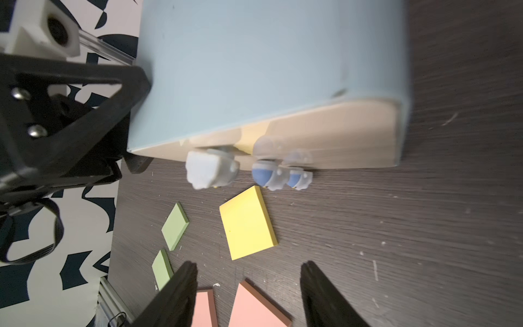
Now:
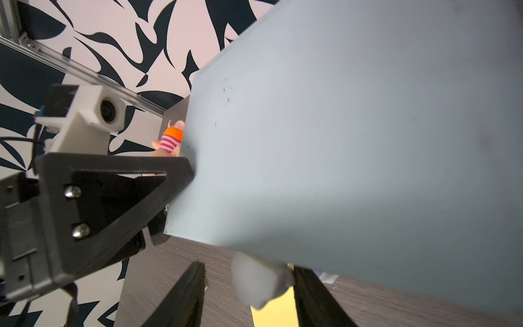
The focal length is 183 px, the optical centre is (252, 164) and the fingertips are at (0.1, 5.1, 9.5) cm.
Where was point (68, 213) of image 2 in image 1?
[20, 114]
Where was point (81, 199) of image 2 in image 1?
[33, 104]
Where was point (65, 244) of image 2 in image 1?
[22, 141]
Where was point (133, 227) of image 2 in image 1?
[91, 131]
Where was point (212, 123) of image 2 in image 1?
[161, 35]
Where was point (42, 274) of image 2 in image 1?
[5, 168]
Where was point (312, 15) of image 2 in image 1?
out of view
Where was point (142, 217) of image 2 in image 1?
[100, 122]
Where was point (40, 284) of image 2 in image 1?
[6, 177]
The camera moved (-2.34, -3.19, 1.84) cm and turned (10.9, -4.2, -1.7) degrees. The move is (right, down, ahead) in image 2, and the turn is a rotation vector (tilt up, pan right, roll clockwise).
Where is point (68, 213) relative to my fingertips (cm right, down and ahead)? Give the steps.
Same point in image 1: (20, 114)
Lens distortion: small, but non-square pixels can throw off triangulation
Depth by eye ≈ 9.1 cm
Right of the camera = (x − centre x) × depth ÷ focal length = (68 − 252) × 9.1 ÷ 183 = -9.1 cm
Down from the camera = (y − centre y) × depth ÷ focal length = (213 − 164) × 9.1 ÷ 183 = 2.4 cm
From the fingertips = (right, down, depth) − fingertips = (-9.1, 2.4, 9.1) − (0.1, 5.1, 9.5) = (-9.2, -2.7, -0.4) cm
Is that point where the fingertips would close? no
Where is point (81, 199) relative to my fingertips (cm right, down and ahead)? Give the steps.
Same point in image 1: (33, 104)
Lens distortion: small, but non-square pixels can throw off triangulation
Depth by eye ≈ 9.8 cm
Right of the camera ≈ -9.2 cm
Down from the camera ≈ 1.7 cm
From the fingertips = (right, down, depth) − fingertips = (-9.2, 1.7, 9.8) − (0.1, 5.1, 9.5) = (-9.3, -3.4, 0.3) cm
Is that point where the fingertips would close? no
